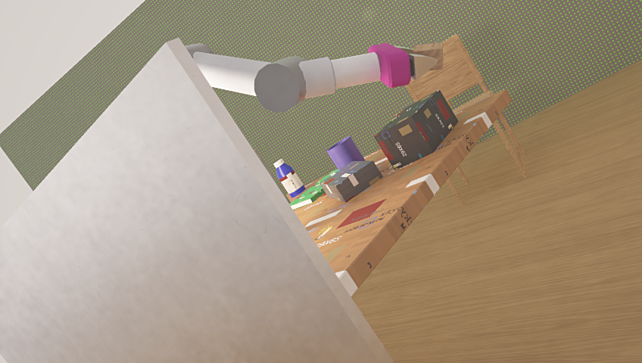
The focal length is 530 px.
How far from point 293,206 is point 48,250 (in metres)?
0.56

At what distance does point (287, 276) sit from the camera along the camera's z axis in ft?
2.20

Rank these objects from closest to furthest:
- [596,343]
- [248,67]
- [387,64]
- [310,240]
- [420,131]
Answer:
[310,240] < [387,64] < [248,67] < [420,131] < [596,343]

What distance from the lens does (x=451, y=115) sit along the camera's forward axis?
1.11 meters

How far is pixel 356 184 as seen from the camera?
105.3cm

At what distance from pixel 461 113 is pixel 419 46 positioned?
390mm

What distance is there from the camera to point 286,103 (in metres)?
0.78

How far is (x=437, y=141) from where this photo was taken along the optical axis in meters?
1.02

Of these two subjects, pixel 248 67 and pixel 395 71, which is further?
pixel 248 67

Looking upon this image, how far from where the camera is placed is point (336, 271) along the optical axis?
69.4 cm

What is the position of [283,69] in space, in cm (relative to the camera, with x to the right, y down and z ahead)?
(-5.4, -16.3, 76.4)

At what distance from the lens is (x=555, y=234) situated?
2.13m

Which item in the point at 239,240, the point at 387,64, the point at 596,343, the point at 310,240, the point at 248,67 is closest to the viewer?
the point at 310,240

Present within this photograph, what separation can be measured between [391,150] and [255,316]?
0.44m

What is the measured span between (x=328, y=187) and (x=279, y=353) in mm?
430

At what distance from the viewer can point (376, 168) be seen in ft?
3.48

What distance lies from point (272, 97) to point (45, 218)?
555mm

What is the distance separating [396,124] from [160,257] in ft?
1.61

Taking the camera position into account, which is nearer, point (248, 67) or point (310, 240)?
point (310, 240)

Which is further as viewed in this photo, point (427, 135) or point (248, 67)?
point (427, 135)

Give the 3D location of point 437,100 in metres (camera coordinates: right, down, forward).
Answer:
(0.239, -0.166, 1.087)

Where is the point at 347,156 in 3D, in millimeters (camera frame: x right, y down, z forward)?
(62, -60, 1249)

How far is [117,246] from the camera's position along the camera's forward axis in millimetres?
901
